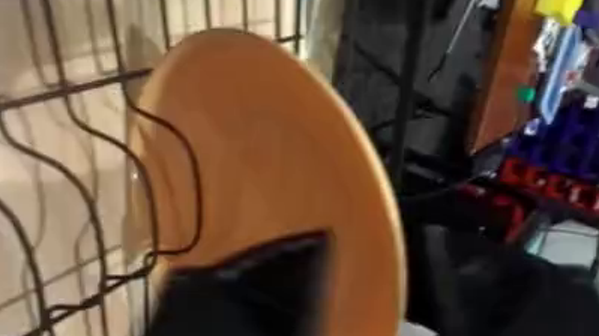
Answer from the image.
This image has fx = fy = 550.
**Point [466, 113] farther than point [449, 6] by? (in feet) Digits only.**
2.3

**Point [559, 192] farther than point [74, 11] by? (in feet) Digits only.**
11.8

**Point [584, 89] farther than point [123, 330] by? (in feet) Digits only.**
5.9

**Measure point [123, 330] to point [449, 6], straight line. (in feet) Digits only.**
8.7

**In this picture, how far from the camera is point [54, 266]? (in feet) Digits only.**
0.9

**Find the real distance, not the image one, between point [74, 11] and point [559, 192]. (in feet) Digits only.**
13.6

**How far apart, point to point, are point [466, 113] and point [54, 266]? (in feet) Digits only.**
11.0

